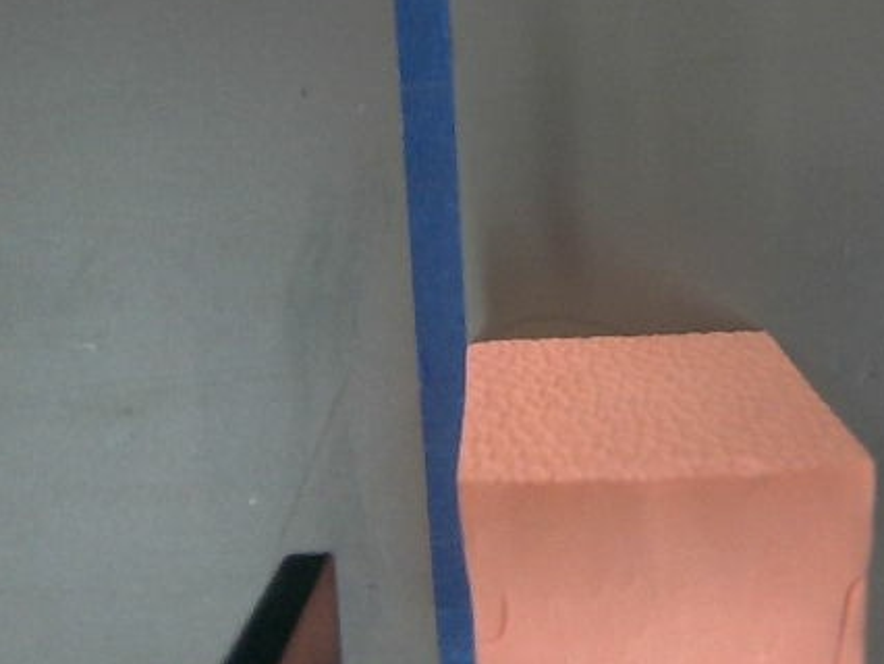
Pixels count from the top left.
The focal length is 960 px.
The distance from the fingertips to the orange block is 3 centimeters.
